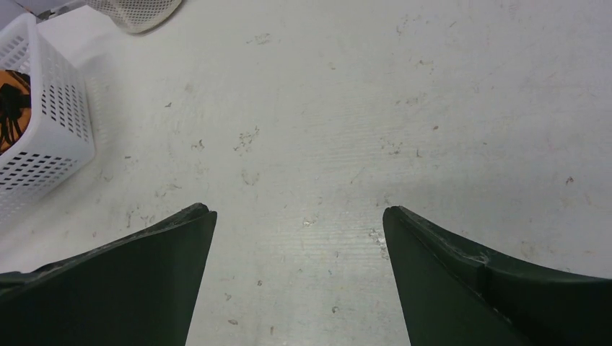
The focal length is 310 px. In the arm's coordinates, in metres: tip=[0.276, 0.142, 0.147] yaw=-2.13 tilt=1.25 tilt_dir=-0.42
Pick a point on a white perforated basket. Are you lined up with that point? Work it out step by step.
White perforated basket: pixel (52, 151)
Spot straight below the gripper: (363, 245)
Gap right in the image ≈ -0.377 m
Gap up in the image ≈ 0.127 m
Image right, in the arm's axes = (cos(yaw), sin(yaw)) = (cos(-2.13), sin(-2.13)) = (-0.531, -0.848)
Image up, in the arm's axes = (-sin(yaw), cos(yaw)) = (0.848, -0.531)
Move = gap right × image right + gap up × image up = -0.377 × (-0.531, -0.848) + 0.127 × (0.848, -0.531) = (0.308, 0.252) m
Goal = tip + move = (0.276, 0.142) + (0.308, 0.252) = (0.584, 0.394) m
Distance to move = √(0.308² + 0.252²) = 0.398 m
Lined up (within 0.02 m)? 0.398 ≥ 0.02, so no
